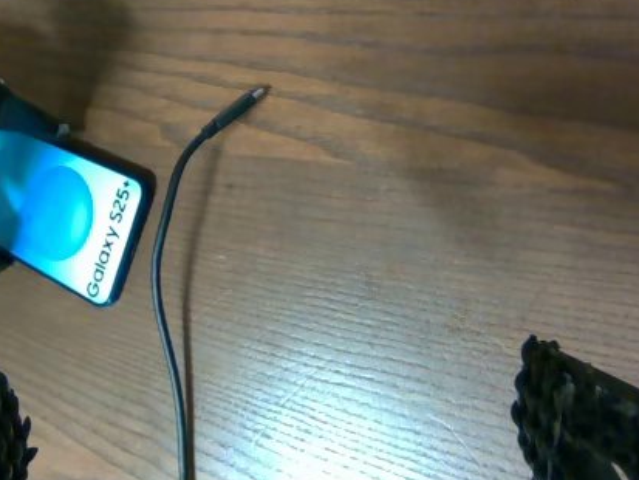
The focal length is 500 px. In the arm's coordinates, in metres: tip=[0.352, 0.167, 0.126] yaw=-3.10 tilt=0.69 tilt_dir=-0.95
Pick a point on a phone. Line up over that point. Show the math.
Phone: pixel (48, 200)
Where the gripper would land: (381, 347)
Gap right in the picture ≈ -0.185 m
Gap up in the picture ≈ 0.076 m
Picture right, in the arm's axes = (cos(yaw), sin(yaw)) = (cos(-3.10), sin(-3.10)) = (-0.999, -0.042)
Picture up, in the arm's axes = (-sin(yaw), cos(yaw)) = (0.042, -0.999)
Move = gap right · picture right + gap up · picture up = -0.185 · (-0.999, -0.042) + 0.076 · (0.042, -0.999) = (0.188, -0.068) m
Goal = tip + move = (0.352, 0.167) + (0.188, -0.068) = (0.540, 0.099) m
Length of the move = √(0.188² + (-0.068)²) = 0.200 m
Lined up already (within 0.02 m)? 0.200 ≥ 0.02, so no
